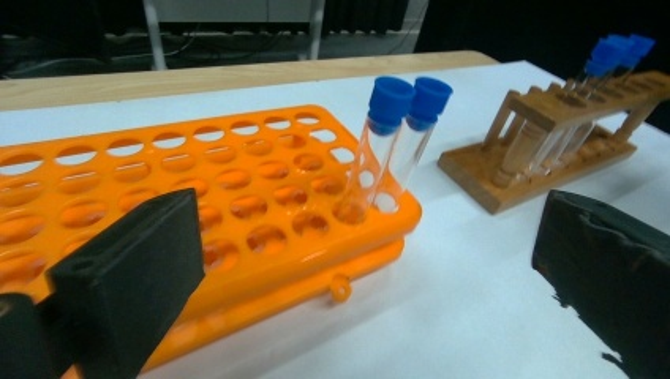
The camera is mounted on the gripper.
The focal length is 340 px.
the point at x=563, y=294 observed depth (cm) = 8
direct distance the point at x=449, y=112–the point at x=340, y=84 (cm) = 13
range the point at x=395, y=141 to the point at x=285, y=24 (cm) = 226
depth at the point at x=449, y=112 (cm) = 39
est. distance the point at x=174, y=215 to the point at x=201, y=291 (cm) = 7
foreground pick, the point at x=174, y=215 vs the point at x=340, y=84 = point at x=174, y=215
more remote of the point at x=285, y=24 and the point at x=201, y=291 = point at x=285, y=24
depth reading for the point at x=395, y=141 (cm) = 15
